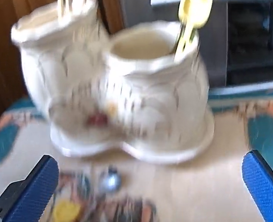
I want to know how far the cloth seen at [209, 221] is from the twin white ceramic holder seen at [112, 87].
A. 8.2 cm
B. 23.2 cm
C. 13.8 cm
C. 13.8 cm

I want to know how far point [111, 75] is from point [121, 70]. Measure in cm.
1.7 cm.

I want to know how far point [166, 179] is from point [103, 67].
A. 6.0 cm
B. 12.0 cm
B. 12.0 cm

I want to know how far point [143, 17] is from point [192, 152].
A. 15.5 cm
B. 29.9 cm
B. 29.9 cm

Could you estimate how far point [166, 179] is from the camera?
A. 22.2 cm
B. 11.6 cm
A. 22.2 cm

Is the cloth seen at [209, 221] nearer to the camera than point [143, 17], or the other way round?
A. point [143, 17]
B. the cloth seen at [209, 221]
B. the cloth seen at [209, 221]

